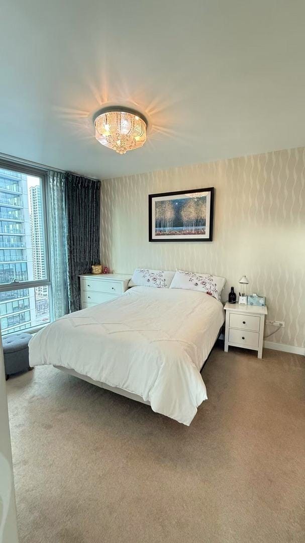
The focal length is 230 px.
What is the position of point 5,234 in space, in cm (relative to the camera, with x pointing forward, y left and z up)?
(315, 203, 52)

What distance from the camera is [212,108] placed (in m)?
1.90

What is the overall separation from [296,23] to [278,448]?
2.54 meters

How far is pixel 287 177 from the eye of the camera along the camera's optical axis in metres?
2.76

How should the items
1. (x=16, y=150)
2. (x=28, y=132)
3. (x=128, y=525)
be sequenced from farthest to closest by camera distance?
(x=16, y=150) > (x=28, y=132) > (x=128, y=525)

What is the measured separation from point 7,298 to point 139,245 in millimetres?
2107

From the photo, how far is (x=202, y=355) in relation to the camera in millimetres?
1868

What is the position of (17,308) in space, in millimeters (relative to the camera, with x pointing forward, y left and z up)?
(3367, 2001, -554)

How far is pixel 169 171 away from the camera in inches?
137

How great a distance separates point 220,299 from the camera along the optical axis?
10.5 feet

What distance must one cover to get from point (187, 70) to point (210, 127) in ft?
2.62

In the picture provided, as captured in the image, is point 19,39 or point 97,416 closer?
point 19,39

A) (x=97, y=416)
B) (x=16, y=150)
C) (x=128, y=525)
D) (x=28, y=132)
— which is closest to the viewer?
(x=128, y=525)

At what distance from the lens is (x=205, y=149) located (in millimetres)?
2738

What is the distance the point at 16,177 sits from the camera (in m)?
3.25

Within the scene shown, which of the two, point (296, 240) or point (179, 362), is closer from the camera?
point (179, 362)

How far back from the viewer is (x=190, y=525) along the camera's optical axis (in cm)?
113

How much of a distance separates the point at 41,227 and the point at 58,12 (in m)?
2.81

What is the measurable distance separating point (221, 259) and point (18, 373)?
9.42 ft

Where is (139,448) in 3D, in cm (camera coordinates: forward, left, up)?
(156, 9, -121)

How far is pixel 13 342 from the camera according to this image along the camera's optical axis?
2488 mm

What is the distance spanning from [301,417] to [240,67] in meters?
2.60

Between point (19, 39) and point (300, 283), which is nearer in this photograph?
point (19, 39)
